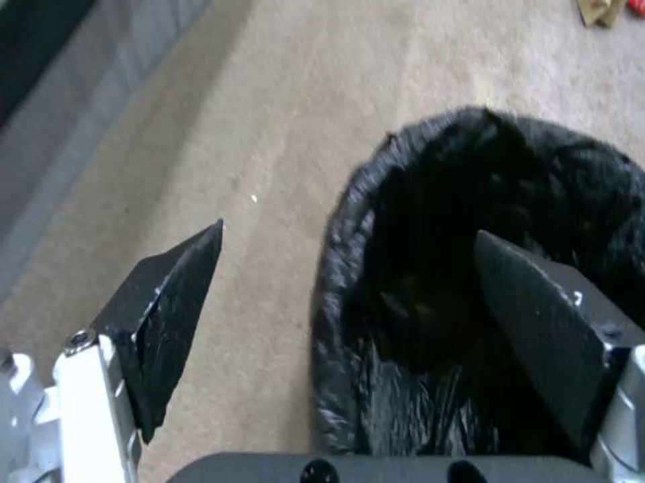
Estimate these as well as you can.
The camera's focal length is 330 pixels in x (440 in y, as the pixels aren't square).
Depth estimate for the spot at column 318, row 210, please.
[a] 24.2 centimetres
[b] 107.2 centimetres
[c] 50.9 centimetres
c

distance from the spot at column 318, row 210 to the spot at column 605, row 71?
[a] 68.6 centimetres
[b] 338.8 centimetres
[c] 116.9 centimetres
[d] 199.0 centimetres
a

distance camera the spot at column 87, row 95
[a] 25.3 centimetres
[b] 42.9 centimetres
b

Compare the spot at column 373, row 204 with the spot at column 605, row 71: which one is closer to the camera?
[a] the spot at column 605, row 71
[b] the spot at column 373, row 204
b

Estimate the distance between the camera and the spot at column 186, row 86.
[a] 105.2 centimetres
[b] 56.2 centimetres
b

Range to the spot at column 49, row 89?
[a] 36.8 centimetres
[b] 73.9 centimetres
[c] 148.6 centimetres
a

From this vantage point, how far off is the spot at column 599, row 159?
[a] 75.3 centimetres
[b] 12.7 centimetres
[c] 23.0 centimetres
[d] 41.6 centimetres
c

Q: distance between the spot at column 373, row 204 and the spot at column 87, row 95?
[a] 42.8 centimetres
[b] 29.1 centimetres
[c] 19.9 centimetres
a

